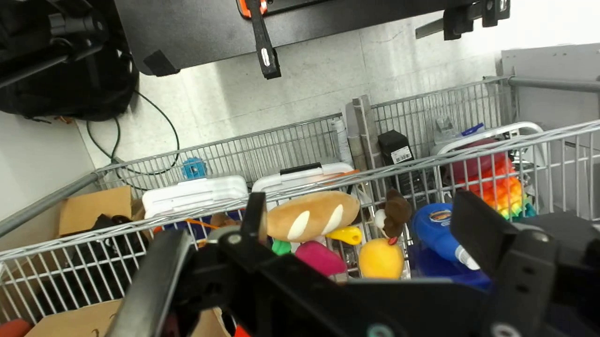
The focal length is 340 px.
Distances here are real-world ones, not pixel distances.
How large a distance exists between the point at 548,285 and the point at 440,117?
112.0 centimetres

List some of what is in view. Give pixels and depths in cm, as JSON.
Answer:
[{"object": "yellow ball", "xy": [381, 258], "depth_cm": 48.7}, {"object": "bread loaf", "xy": [313, 216], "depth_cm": 46.3}, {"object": "brown toy", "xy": [397, 212], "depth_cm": 47.8}, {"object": "blue bottle", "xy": [437, 231], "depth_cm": 45.6}]

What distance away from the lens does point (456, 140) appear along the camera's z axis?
99.3cm

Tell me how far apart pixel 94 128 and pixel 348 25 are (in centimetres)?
107.5

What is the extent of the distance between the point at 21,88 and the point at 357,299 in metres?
0.967

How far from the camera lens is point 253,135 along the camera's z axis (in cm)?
109.5

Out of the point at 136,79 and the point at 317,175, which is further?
the point at 136,79

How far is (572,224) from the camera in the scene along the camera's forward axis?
0.491 m

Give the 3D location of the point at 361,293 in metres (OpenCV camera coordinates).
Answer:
(0.017, 0.035, 0.095)

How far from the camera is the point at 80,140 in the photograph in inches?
45.58

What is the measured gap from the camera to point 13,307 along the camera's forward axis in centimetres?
58.3

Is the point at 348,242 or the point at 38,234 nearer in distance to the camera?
the point at 348,242

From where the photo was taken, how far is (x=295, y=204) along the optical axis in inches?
18.80

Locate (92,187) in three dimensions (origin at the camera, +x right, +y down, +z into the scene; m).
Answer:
(-0.647, 0.061, 1.079)

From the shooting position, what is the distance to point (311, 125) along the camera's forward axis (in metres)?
1.124

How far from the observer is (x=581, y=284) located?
11.2cm

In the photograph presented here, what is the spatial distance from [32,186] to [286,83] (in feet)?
2.592

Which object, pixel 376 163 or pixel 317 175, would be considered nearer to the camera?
pixel 317 175
